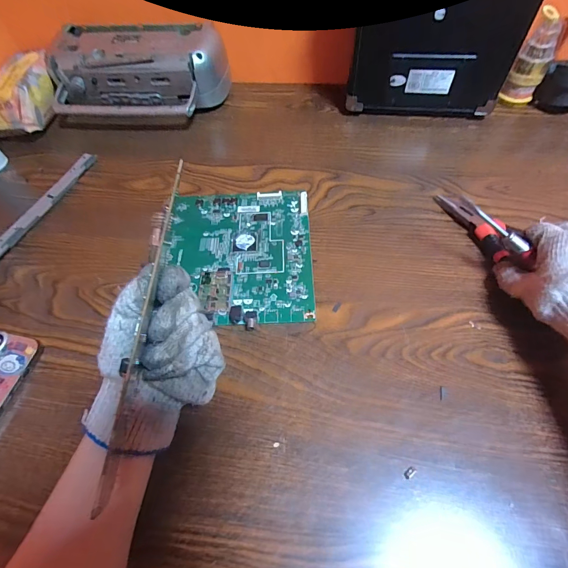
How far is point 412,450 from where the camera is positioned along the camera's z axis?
280mm

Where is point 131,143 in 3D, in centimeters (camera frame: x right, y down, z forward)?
(-23.2, -21.4, 51.4)

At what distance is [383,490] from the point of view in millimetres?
267

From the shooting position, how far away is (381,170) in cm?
46.3

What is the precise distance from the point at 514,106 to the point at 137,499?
2.268 feet

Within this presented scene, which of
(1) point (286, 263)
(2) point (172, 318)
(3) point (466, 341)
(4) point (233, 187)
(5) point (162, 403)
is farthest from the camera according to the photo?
(4) point (233, 187)

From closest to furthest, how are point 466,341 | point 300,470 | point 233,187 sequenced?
point 300,470, point 466,341, point 233,187

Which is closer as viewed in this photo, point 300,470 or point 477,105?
point 300,470

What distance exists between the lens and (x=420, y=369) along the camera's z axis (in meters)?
0.315

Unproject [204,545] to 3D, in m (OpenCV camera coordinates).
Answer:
(-0.061, 0.199, 0.256)

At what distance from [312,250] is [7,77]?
532 millimetres

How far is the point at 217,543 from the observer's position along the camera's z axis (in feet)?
0.841

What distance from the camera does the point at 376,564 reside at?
0.245 m

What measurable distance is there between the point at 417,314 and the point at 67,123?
0.582 m

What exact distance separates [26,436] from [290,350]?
0.869ft

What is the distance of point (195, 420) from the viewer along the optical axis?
0.303m

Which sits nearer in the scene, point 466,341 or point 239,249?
point 466,341

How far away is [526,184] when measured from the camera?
436 mm

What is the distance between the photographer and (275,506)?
266mm

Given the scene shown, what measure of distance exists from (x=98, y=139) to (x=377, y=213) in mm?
435

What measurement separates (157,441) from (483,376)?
28.6cm

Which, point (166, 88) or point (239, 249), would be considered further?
point (166, 88)

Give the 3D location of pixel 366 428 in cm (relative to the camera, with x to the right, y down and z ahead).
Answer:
(7.1, 12.6, 29.2)
